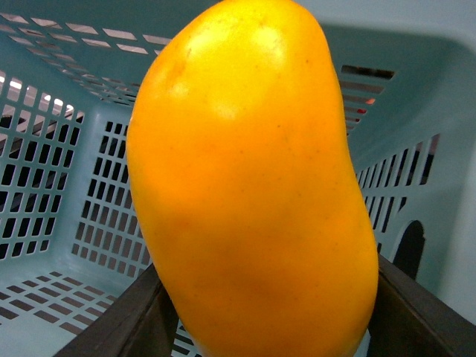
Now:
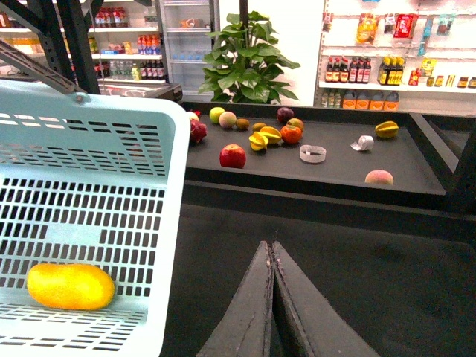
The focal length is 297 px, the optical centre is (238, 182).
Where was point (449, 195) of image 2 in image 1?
out of view
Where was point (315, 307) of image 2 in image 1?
on the gripper
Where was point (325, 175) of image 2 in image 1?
out of view
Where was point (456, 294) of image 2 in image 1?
out of view
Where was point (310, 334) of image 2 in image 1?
on the gripper
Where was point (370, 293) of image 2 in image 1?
out of view
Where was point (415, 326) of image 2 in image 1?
out of view
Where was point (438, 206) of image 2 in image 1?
out of view
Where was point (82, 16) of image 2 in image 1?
out of view
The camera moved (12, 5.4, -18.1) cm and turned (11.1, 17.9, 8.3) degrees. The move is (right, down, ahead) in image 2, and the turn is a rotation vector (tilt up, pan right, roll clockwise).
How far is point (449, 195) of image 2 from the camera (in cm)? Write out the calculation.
Match in image 1: out of view, so can't triangulate
Depth: about 72.0 cm
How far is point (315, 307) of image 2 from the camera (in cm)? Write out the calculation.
Match in image 1: it moves with the camera, so can't triangulate
Depth: about 6.9 cm
